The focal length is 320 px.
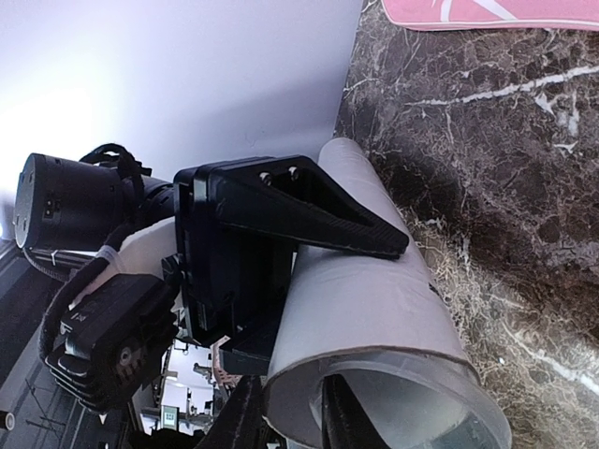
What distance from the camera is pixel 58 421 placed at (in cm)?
317.6

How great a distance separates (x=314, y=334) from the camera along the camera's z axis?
0.084 m

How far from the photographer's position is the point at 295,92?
0.593 m

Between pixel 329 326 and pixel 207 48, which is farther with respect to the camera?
pixel 207 48

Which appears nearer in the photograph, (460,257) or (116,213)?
(116,213)

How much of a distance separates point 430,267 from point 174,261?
21.3cm

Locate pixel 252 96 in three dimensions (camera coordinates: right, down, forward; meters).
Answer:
(-0.075, -0.251, 0.590)

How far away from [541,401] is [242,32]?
670 mm

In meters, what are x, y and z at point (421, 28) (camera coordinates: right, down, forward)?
(0.145, -0.219, 0.290)

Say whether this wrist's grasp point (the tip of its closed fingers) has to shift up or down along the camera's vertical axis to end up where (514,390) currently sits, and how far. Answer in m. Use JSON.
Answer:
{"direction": "down", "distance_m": 0.050}

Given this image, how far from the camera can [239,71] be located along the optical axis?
56.7 centimetres

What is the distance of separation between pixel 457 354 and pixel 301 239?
68mm

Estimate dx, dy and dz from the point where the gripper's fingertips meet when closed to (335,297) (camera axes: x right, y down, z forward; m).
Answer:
(0.013, -0.030, 0.003)

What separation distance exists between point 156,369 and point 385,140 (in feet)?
1.184

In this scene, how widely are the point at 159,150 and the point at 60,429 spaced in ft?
16.398

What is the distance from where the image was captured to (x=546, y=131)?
0.151 meters

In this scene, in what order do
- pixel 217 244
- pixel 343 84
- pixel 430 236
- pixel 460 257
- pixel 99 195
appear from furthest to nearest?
pixel 343 84
pixel 430 236
pixel 460 257
pixel 99 195
pixel 217 244

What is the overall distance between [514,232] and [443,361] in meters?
0.149

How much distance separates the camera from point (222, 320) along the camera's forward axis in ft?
0.577

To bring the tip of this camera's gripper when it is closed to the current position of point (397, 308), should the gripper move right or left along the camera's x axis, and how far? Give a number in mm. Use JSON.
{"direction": "right", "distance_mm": 30}

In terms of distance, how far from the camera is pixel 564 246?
134mm

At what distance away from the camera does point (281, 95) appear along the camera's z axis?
0.593m

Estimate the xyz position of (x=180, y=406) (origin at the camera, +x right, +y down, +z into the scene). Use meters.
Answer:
(-1.206, 1.973, 2.978)

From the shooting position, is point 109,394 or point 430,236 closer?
point 109,394

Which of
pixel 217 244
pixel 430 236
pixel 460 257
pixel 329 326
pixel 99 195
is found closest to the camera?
pixel 329 326

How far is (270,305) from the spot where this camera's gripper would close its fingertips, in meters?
0.098

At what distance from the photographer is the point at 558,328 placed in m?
0.129
